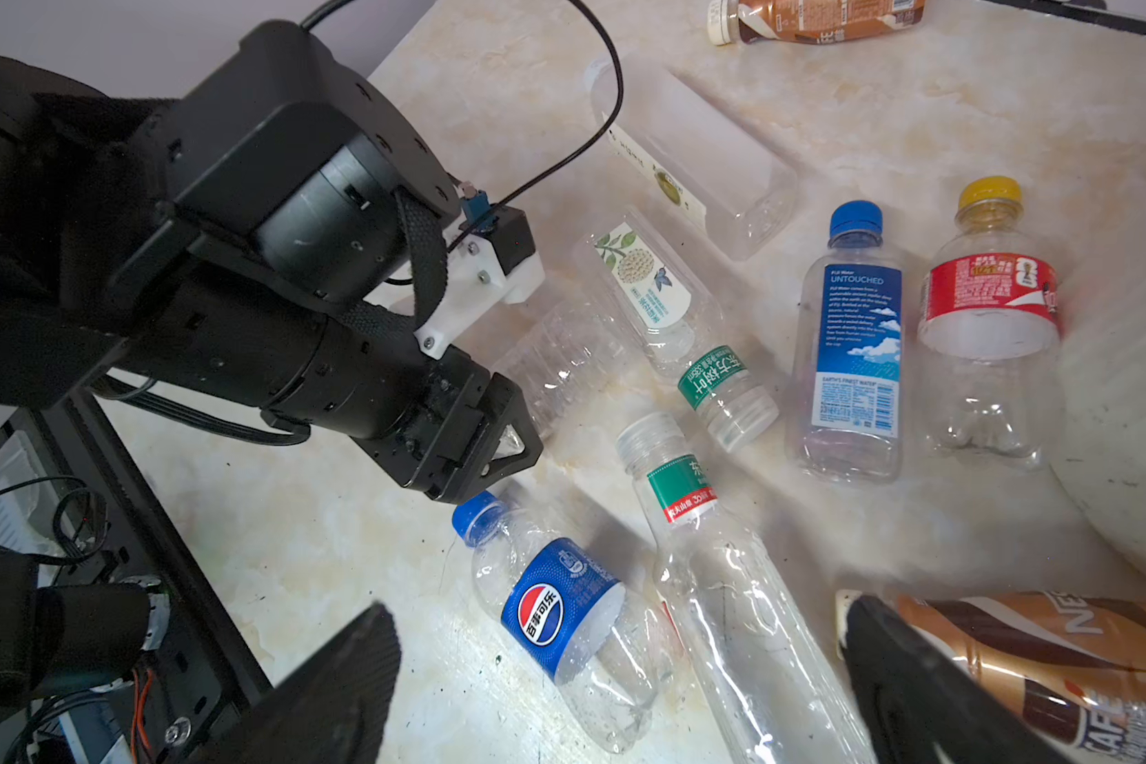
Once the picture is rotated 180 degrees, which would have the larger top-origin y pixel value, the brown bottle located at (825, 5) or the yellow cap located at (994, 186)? the brown bottle
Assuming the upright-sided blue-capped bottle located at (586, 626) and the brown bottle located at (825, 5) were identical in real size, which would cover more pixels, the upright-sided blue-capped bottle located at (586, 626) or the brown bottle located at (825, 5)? the upright-sided blue-capped bottle
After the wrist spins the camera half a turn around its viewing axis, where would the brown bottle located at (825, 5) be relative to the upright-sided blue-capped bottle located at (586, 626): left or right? left
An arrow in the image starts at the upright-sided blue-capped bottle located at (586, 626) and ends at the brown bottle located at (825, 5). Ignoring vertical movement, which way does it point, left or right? right
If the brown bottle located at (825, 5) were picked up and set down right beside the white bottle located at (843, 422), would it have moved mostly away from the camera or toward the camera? toward the camera
